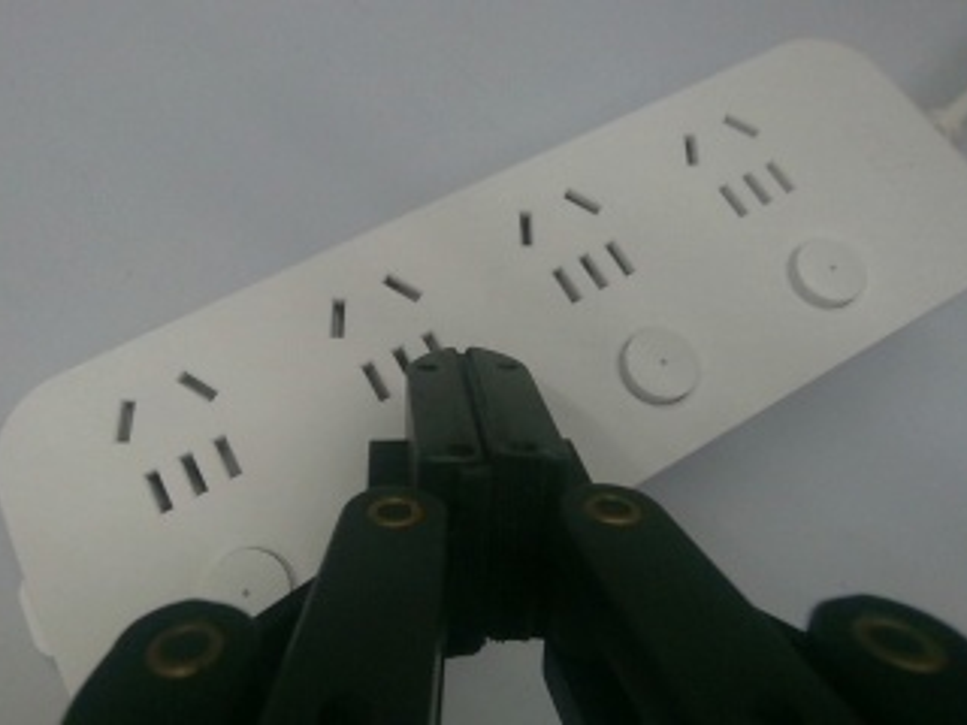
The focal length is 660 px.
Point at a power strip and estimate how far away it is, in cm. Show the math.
Pixel: (690, 258)
Endpoints: (26, 570), (955, 154)
Apparent size = √((955 − 26)² + (570 − 154)²) = 1018 px
Physical size ≈ 20.2 cm
Distance from the camera = focal length × physical size ÷ apparent size = 660 × 20.2 ÷ 1018 = 13.1 cm
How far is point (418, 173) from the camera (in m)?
0.173
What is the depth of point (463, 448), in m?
0.076
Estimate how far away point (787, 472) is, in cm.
15.1
